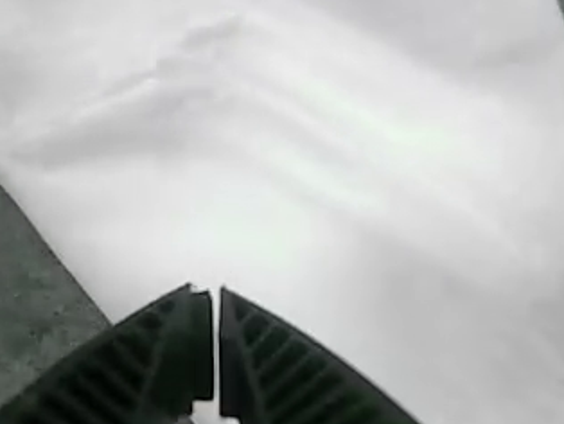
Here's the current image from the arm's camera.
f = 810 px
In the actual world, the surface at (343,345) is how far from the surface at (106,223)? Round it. Close to 3 inches.
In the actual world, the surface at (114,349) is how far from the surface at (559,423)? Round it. Close to 6 inches.
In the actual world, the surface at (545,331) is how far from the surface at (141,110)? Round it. Close to 5 inches.
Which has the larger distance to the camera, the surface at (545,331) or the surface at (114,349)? That would be the surface at (545,331).
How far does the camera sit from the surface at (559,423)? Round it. Maybe 9 inches.
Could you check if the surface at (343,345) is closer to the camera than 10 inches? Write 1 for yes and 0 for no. 1
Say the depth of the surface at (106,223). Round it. Depth: 8 inches.
